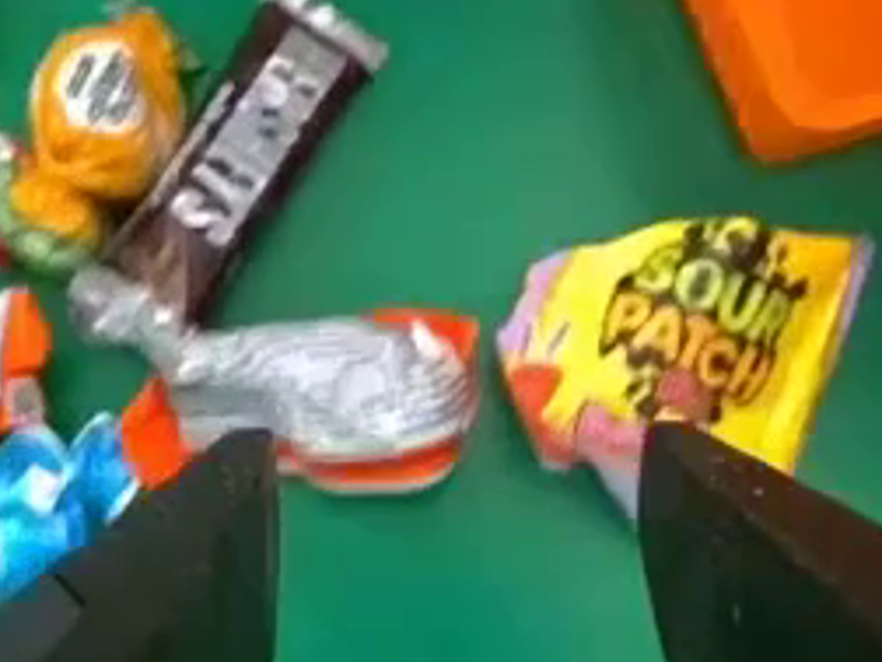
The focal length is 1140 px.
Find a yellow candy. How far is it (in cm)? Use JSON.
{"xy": [698, 345], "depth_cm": 20.5}
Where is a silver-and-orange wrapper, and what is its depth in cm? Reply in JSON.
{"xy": [313, 397], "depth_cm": 21.8}
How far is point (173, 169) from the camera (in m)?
0.234
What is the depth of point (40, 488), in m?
0.223
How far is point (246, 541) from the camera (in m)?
0.092
